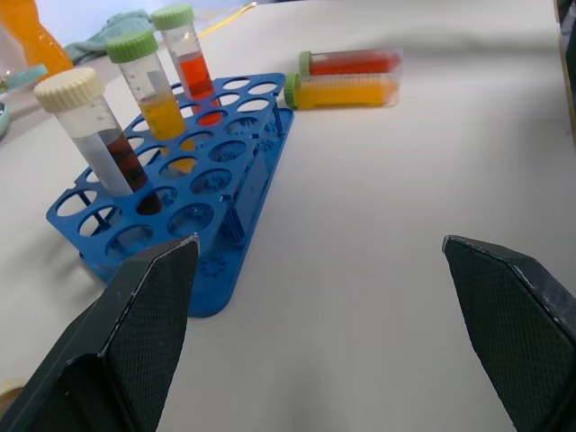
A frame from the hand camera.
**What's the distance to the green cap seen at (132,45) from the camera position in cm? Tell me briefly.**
The green cap seen at (132,45) appears at a camera distance of 23.8 centimetres.

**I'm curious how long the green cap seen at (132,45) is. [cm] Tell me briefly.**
In real life, the green cap seen at (132,45) is about 3.3 centimetres long.

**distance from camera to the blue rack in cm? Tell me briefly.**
From the viewpoint of this photo, the blue rack is 21.4 centimetres away.

